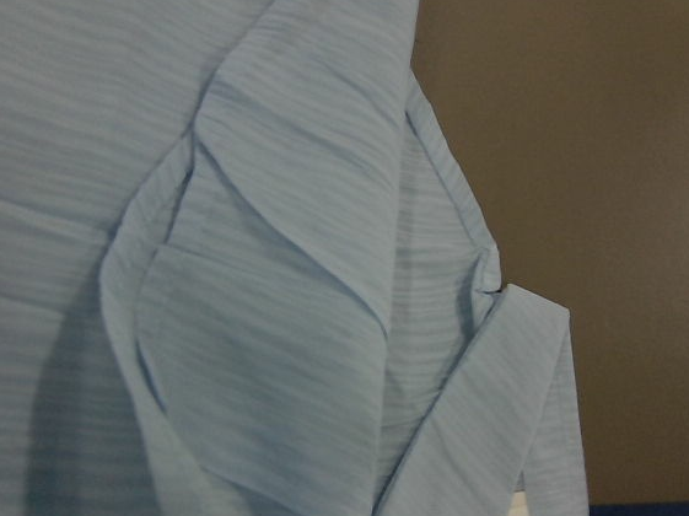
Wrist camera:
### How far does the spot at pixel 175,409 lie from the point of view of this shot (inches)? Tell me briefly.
It's roughly 6.7 inches from the lens.

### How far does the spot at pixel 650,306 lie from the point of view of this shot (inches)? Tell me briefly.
It's roughly 12.4 inches from the lens.

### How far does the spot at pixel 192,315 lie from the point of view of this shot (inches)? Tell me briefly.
It's roughly 7.2 inches from the lens.

